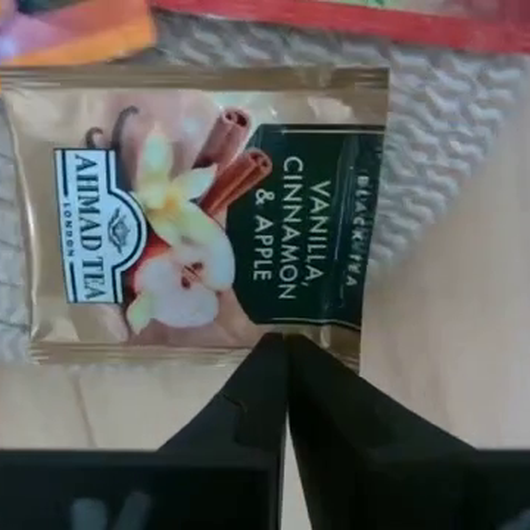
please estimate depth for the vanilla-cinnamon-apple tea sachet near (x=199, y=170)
around 9.7 cm
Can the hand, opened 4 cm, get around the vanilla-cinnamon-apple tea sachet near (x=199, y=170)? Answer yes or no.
no
